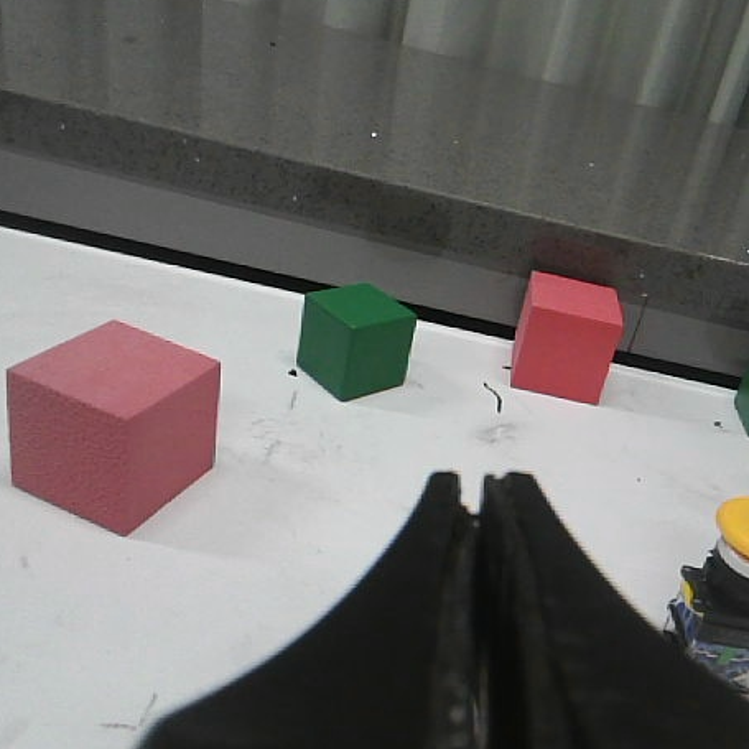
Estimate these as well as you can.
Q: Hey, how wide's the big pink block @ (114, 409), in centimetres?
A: 9.3
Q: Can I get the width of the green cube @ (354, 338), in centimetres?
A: 6.4
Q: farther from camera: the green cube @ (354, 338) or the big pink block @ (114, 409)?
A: green cube
